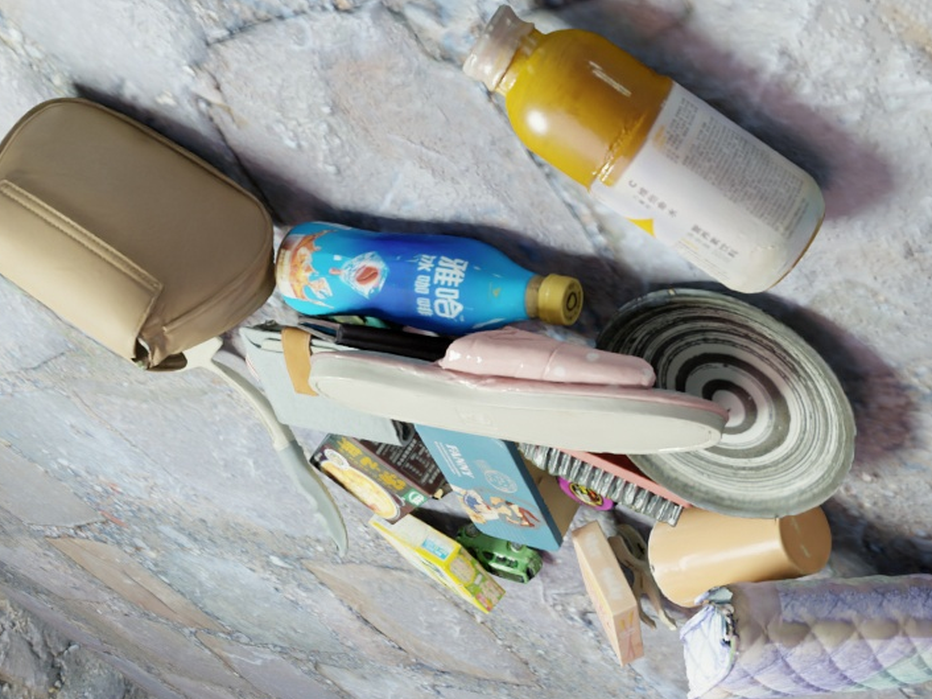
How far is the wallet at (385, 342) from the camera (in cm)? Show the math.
Edges: (300, 324), (446, 349)
Actual size ≈ 10.4 cm
Size in the image = sqrt((446 - 300)^2 + (349 - 324)^2) = 148 px
Focal length ≈ 1210 px
Distance = focal length * actual size / size in the image = 1210 * 10.4 / 148 = 85.0 cm
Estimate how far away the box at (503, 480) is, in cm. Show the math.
Edges: (436, 427), (550, 551)
Actual size ≈ 13.5 cm
Size in the image = sqrt((550 - 436)^2 + (551 - 427)^2) = 168 px
Distance = focal length * actual size / size in the image = 1210 * 13.5 / 168 = 97.2 cm
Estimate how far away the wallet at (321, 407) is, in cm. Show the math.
Edges: (238, 330), (412, 435)
Actual size ≈ 15.9 cm
Size in the image = sqrt((412 - 238)^2 + (435 - 330)^2) = 203 px
Distance = focal length * actual size / size in the image = 1210 * 15.9 / 203 = 94.8 cm
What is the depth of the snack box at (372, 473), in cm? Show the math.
Edges: (330, 435), (422, 506)
Actual size ≈ 10.6 cm
Size in the image = sqrt((422 - 330)^2 + (506 - 435)^2) = 116 px
Distance = focal length * actual size / size in the image = 1210 * 10.6 / 116 = 110.6 cm
